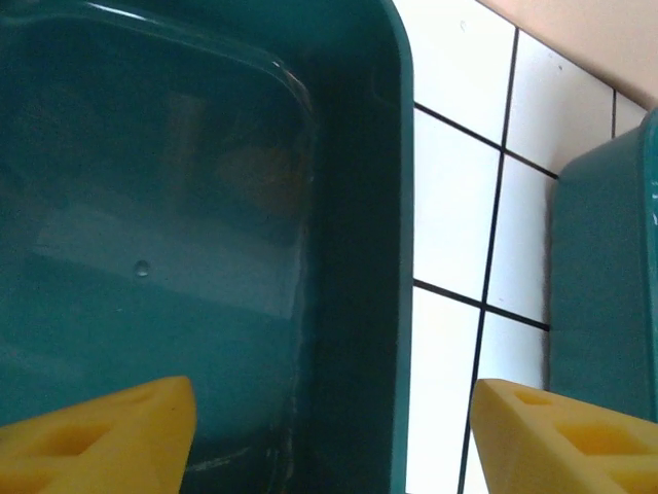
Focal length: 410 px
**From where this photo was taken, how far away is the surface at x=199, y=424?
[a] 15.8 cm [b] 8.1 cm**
a

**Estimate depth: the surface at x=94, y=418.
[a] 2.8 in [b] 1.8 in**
a

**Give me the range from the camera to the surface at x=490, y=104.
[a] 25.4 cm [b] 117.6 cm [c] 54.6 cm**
a

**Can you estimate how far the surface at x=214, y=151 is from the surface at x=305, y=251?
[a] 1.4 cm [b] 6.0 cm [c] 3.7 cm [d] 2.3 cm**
b

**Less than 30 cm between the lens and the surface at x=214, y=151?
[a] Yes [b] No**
a

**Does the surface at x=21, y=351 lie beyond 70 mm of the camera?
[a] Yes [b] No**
a

